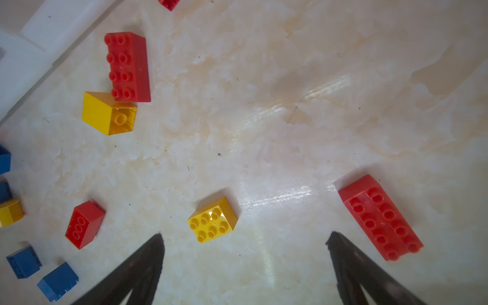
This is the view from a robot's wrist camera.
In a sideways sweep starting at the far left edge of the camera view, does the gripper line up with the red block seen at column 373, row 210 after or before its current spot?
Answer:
after
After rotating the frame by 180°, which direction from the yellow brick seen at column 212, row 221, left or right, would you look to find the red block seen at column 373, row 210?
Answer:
left
